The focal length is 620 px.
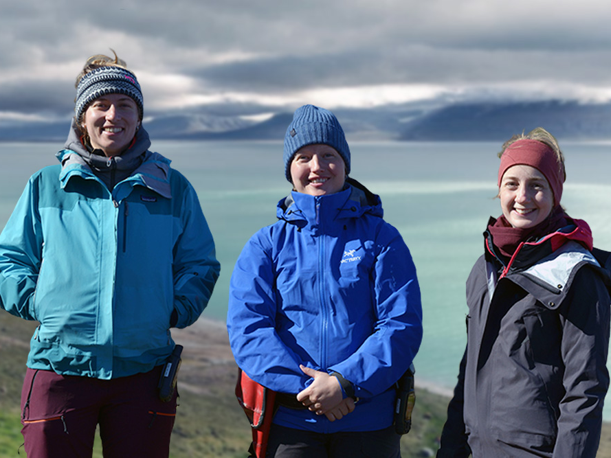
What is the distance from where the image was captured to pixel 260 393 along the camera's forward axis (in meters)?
2.20

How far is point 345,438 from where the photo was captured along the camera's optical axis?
7.14 ft

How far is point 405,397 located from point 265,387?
502 mm

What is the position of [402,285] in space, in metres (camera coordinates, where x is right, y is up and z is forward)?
(0.35, -0.20, 2.25)

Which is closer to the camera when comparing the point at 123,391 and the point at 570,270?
the point at 570,270

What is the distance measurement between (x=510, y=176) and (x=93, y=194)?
1583 mm

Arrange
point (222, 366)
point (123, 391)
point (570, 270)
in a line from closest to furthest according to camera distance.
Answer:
1. point (570, 270)
2. point (123, 391)
3. point (222, 366)

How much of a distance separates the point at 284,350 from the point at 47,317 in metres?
0.95

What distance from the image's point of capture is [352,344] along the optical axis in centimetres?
219

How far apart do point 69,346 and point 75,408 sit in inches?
9.1

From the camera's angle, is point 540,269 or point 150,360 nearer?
point 540,269

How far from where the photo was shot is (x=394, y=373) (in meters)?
2.17

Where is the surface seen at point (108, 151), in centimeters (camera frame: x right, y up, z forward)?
(-79, 31, 251)

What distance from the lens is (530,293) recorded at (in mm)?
2014

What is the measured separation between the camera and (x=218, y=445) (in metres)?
8.26

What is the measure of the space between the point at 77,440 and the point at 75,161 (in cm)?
107

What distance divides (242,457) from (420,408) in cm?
400

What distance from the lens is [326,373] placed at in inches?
85.0

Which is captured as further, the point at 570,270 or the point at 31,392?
the point at 31,392

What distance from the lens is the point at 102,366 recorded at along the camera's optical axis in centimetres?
235

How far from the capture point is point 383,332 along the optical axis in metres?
2.18

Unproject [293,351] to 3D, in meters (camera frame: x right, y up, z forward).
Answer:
(-0.04, -0.44, 2.21)

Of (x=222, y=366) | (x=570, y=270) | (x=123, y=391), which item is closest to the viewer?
(x=570, y=270)
